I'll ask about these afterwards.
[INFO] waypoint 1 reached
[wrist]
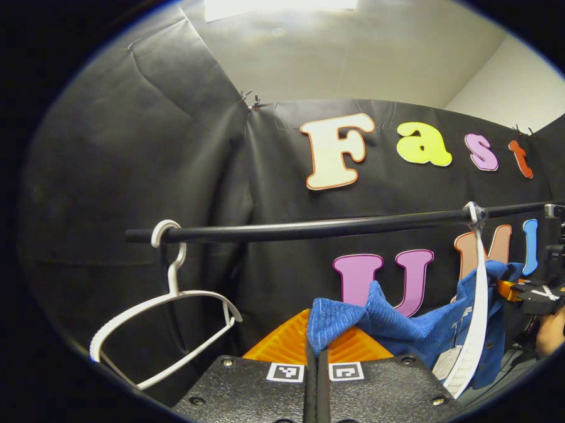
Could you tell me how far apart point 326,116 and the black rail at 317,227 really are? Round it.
I'd say 70 cm.
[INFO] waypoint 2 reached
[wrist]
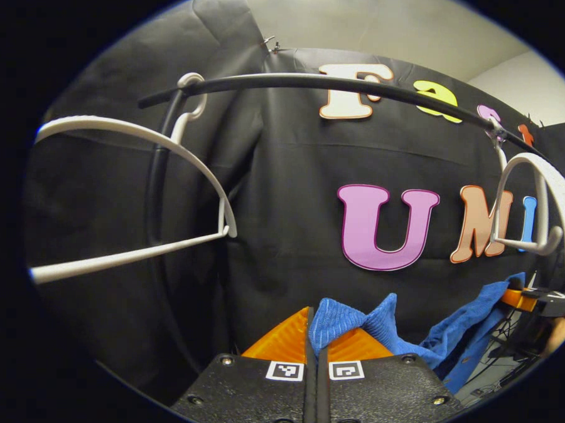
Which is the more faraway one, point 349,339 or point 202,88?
Probably point 202,88.
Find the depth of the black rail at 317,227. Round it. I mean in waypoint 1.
It's about 18 cm away.
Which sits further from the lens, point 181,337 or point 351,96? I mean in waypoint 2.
Point 351,96 lies farther out.
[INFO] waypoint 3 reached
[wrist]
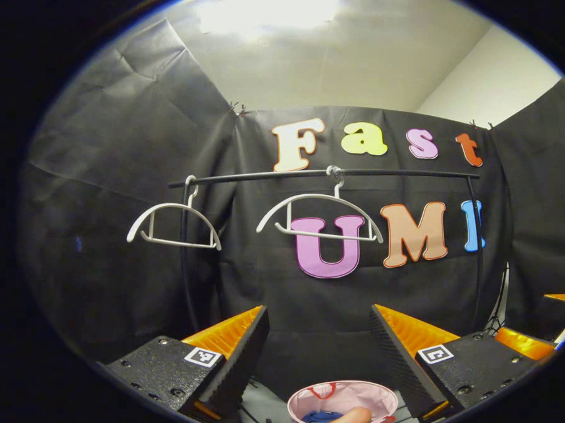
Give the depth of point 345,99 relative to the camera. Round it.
185 cm.
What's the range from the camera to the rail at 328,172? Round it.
About 44 cm from the camera.
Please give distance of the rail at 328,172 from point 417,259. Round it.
Around 61 cm, point to point.
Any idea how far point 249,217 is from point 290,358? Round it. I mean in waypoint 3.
Approximately 76 cm.
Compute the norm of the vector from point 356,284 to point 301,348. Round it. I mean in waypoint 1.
That's roughly 52 cm.
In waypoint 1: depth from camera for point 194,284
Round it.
I'd say 36 cm.
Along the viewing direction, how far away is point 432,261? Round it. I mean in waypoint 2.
Estimated at 48 cm.
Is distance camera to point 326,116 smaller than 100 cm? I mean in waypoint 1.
yes
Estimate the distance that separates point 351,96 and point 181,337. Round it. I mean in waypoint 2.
Just about 76 cm.
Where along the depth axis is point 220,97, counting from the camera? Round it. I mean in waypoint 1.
Its depth is about 57 cm.
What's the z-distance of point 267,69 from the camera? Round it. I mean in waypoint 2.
About 62 cm from the camera.
